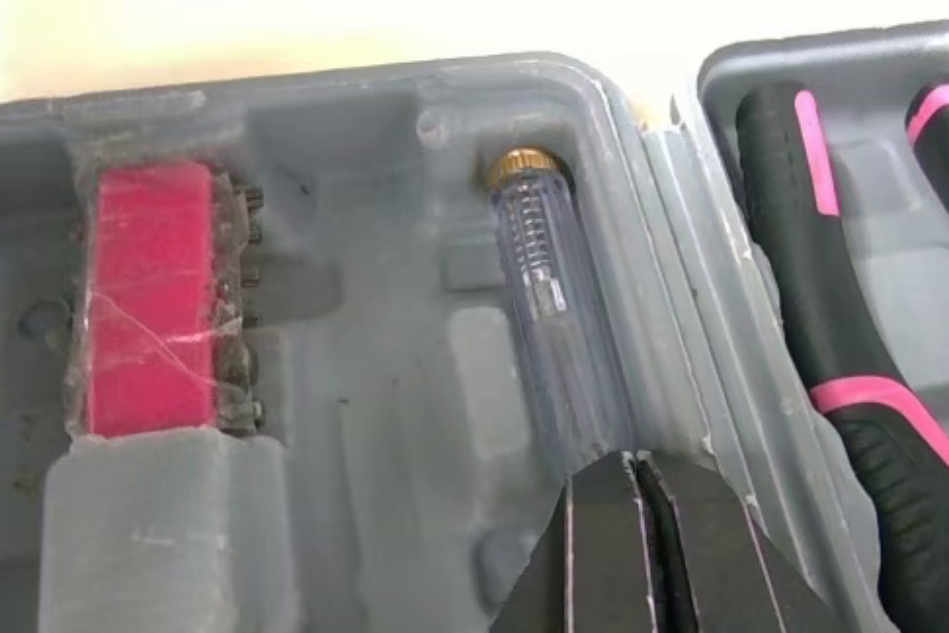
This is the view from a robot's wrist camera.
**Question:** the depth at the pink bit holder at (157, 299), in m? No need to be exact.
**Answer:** 0.11 m

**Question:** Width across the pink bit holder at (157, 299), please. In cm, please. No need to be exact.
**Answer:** 2 cm

